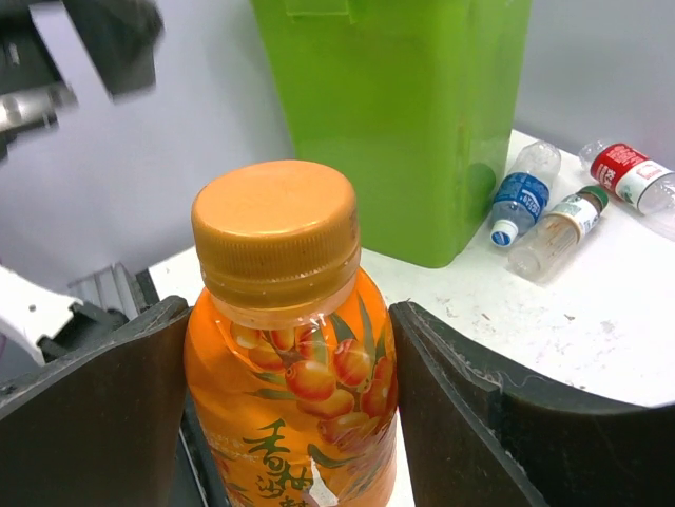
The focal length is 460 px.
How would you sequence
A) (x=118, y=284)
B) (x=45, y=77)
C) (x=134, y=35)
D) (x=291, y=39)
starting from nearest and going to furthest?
(x=134, y=35)
(x=45, y=77)
(x=291, y=39)
(x=118, y=284)

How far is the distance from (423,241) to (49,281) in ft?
1.928

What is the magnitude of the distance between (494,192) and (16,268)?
2.413 ft

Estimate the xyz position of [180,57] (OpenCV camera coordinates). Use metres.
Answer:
(-0.223, -0.278, 0.632)

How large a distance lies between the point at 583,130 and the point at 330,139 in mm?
454

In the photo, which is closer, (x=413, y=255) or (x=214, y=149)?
(x=413, y=255)

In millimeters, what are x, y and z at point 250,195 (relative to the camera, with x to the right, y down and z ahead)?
(-20, -13, 104)

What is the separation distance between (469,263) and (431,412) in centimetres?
56.3

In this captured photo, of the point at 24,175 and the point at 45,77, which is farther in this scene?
the point at 24,175

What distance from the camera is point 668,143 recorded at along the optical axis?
669 mm

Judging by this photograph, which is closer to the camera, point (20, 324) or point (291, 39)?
point (20, 324)

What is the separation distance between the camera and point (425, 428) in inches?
4.29

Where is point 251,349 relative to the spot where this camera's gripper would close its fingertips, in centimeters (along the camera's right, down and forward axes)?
(-0.5, 0.4, -4.4)

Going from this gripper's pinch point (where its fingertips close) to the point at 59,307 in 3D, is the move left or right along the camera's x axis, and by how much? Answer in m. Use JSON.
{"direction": "left", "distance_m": 0.267}

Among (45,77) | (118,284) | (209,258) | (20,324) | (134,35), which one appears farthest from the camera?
(118,284)

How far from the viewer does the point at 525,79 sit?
0.820 m

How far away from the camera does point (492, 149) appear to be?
623 millimetres

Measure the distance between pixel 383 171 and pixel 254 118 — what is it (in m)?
0.284

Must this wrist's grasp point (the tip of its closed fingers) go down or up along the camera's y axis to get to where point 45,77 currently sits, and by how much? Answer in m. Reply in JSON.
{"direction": "up", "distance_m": 0.101}

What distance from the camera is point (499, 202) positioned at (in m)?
0.648

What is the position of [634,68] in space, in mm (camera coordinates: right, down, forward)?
(409, -256, 661)

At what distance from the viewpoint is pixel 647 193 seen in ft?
2.080

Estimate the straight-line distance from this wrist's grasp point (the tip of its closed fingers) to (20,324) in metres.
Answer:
0.405

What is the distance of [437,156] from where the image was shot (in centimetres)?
52.0

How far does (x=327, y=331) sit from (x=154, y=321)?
0.046 metres

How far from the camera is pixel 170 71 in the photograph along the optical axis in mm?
633

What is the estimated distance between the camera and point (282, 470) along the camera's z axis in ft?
0.378
